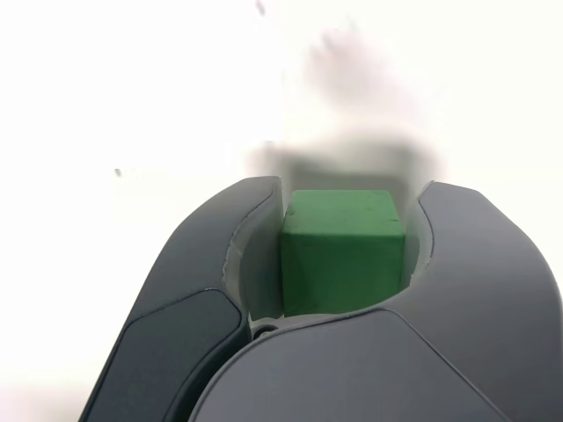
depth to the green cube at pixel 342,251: 112 mm.
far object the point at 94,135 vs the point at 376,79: The point at 94,135.
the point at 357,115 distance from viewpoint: 173 mm.
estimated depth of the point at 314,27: 159 mm.
